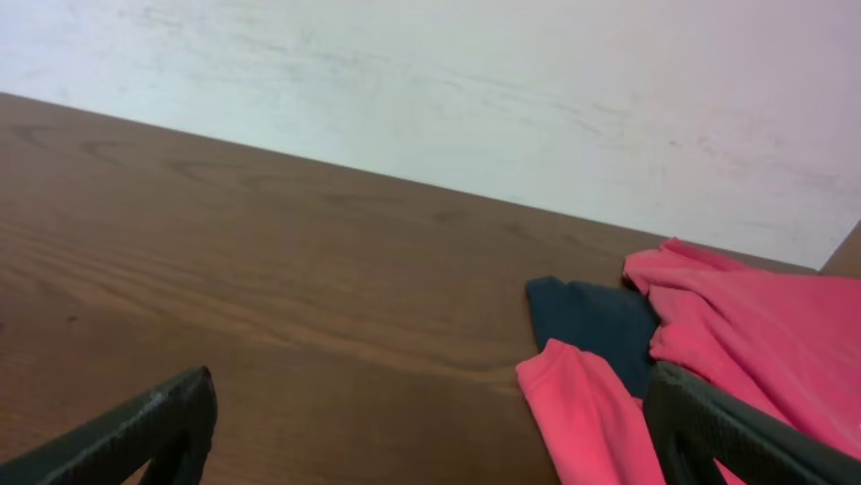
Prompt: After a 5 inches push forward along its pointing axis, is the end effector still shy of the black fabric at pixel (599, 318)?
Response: Yes

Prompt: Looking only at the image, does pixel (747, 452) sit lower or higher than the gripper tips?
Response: Lower

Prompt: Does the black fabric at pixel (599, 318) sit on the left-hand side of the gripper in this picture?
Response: No

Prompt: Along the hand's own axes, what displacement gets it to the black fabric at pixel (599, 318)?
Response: Right: 6.0 inches, down: 6.0 inches, forward: 9.9 inches

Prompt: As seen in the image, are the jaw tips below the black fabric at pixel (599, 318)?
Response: Yes

